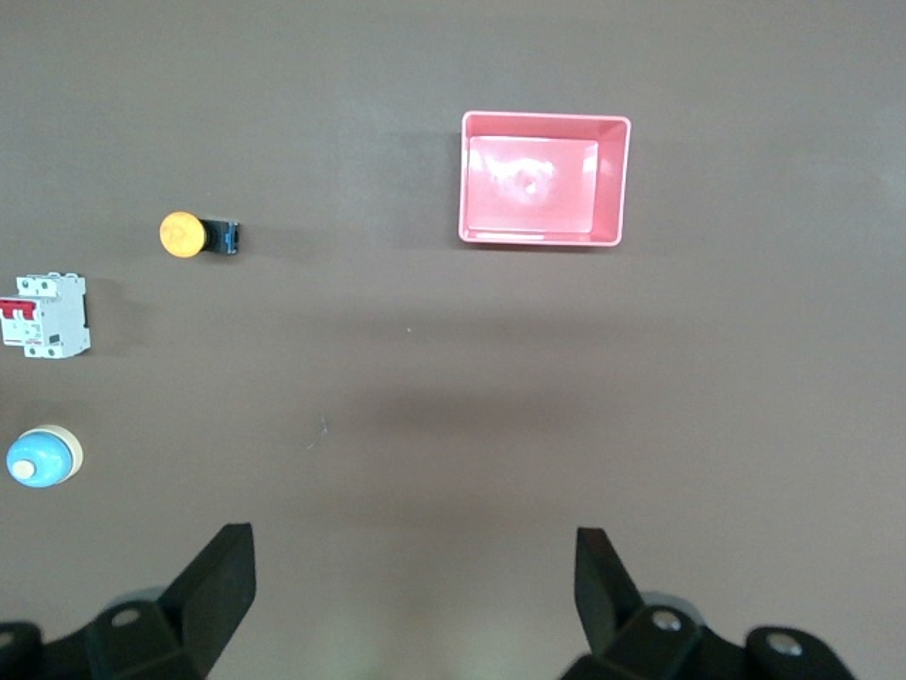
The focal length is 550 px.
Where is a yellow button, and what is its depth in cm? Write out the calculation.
Position in the image: (184, 234)
Opposite edges: (160, 234), (205, 234)
Size in the image = 205 - 160 = 45 px
Physical size ~ 3.9 cm
Distance = focal length * physical size / size in the image = 550 * 3.9 / 45 = 47.7 cm
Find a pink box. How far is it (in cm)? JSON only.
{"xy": [542, 173], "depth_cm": 53.9}
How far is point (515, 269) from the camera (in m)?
0.561
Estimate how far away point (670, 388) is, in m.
0.591
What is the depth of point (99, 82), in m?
0.513
